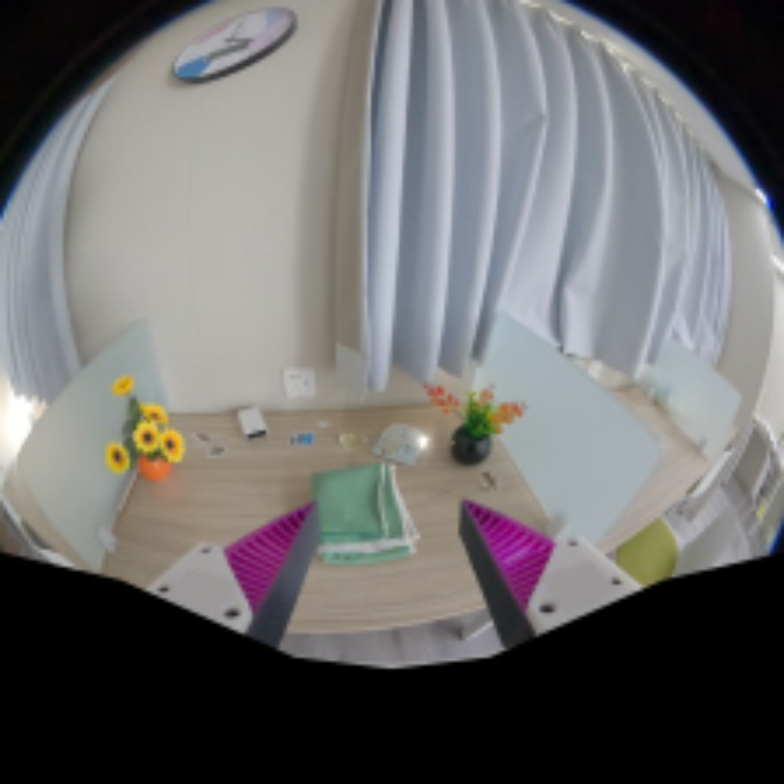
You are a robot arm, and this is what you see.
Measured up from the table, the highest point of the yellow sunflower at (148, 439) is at 188 millimeters.
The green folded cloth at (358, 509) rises 39 millimeters from the table.
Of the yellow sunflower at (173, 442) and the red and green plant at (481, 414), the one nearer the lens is the yellow sunflower.
